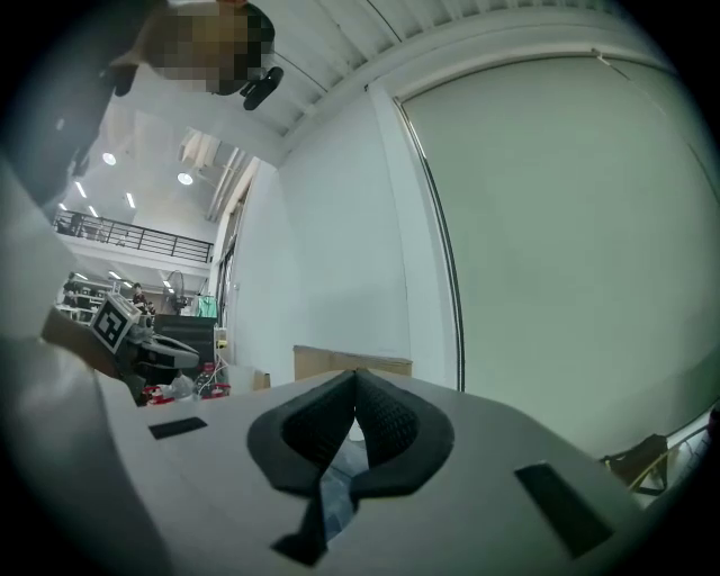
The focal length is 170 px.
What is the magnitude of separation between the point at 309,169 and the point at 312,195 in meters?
0.278

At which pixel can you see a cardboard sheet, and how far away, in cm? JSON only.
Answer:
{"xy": [351, 363], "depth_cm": 56.4}

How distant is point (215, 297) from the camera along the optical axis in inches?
142.31

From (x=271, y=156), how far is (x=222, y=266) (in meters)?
3.663

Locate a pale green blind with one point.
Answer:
(540,249)

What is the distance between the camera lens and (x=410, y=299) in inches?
18.60

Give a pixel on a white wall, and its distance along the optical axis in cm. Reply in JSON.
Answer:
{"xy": [327, 249], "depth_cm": 76.0}

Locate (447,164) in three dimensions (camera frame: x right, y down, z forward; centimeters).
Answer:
(38.7, -52.8, 59.9)

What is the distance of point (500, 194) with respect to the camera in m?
0.465

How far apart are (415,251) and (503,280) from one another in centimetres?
30.9

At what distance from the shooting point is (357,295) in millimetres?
622

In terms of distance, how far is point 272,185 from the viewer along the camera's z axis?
143.5cm

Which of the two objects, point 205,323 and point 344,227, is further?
point 205,323

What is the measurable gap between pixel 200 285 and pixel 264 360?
4.409 meters

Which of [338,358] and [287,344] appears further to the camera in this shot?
[287,344]

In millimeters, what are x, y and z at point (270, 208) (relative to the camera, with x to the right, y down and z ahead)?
(-768, -683, 1328)

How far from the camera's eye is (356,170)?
727 millimetres

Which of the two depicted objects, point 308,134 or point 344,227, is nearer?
point 344,227

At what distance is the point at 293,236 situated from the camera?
98.0cm

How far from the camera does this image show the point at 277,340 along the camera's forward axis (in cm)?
94.8
